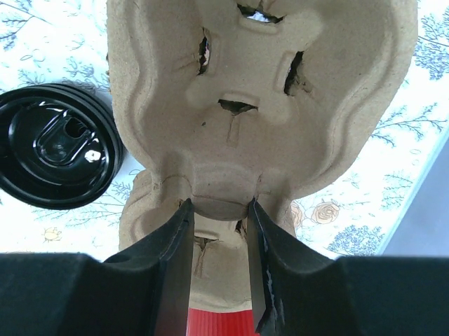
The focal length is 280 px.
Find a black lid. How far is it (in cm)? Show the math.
Location: (61, 147)
Endpoints: (62, 84), (62, 208)
Apparent size = 208 - 84 = 124 px
Real size ≈ 9.1 cm
Depth = focal length · real size / apparent size = 280 · 9.1 / 124 = 20.5 cm
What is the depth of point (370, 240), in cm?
29.2
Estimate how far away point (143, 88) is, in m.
0.110
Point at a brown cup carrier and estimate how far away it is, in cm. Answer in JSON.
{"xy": [237, 108], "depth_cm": 14.9}
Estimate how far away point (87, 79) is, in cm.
21.4
